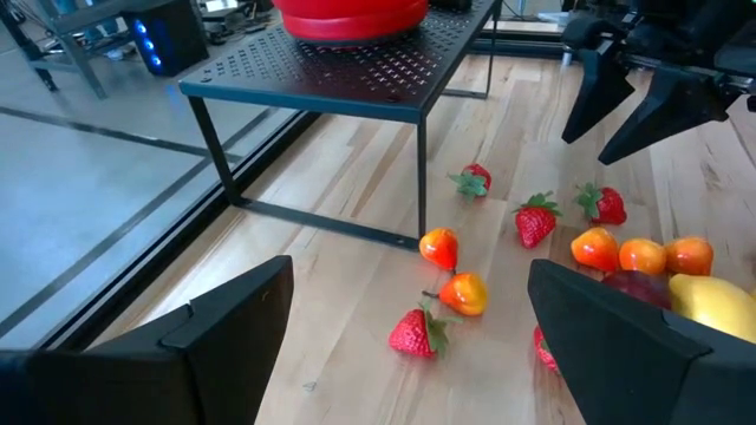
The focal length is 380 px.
A hand reaching in from which edge of the photo is less likely to knock the lemon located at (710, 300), right or left?
Left
Swinging the camera right or left would put the lemon farther from the centre of view. Which is it?
Left
If a printer prints this photo starting from its bottom edge, which of the strawberry located at (536, 211) or the lemon gets printed first?
The lemon
